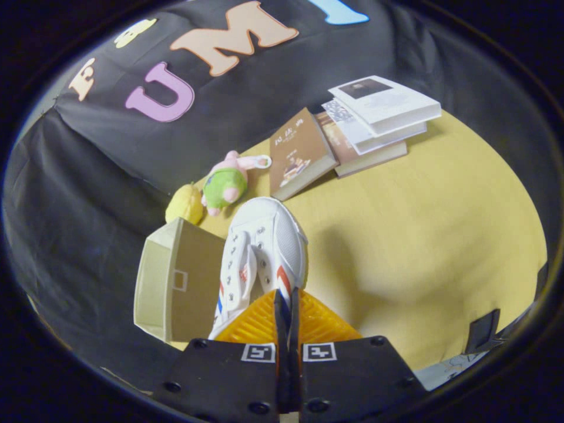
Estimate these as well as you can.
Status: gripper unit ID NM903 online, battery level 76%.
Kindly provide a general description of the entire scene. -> A wide-angle view shows a yellowish tabletop holding a white shoe, a beige box, soft toys and several books. Dark fabric hangs behind and around the table, with large colourful letters attached to it. Part of a robotic gripper is visible in the foreground.
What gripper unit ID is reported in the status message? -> The reported gripper unit ID is NM903.
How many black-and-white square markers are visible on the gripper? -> Two markers.
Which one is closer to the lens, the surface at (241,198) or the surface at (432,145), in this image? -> the surface at (432,145)
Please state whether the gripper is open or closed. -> The gripper appears to be closed, with its two fingers together.
